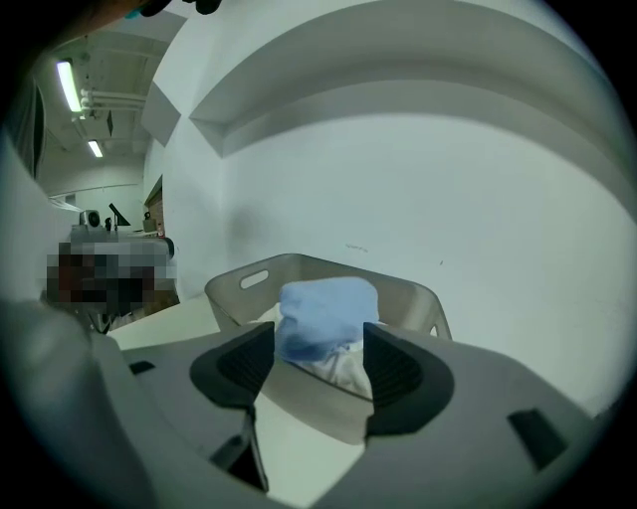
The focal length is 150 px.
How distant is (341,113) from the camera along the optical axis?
258 millimetres

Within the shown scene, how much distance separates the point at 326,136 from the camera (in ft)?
0.946

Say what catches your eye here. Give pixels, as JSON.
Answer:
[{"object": "blue garment", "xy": [324, 317]}, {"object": "basket", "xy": [249, 281]}]

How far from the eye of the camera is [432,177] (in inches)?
8.42

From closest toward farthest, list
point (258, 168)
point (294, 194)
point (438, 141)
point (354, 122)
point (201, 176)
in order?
point (438, 141)
point (354, 122)
point (294, 194)
point (258, 168)
point (201, 176)

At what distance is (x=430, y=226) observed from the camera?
235 mm

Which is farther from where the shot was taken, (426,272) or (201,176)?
(201,176)

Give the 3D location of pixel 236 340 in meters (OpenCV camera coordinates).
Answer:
(-0.040, 0.044, 0.062)

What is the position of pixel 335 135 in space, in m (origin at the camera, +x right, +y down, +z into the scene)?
(0.039, -0.254, 0.279)

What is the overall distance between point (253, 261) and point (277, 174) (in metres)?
0.304

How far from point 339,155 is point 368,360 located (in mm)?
343

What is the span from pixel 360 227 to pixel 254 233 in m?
0.344

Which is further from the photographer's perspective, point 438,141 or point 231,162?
point 231,162

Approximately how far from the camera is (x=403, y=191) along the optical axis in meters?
0.245

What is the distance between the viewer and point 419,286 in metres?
0.258

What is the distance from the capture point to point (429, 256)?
9.68 inches

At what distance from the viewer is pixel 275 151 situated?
1.196 ft

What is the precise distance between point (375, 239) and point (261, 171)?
1.231 feet
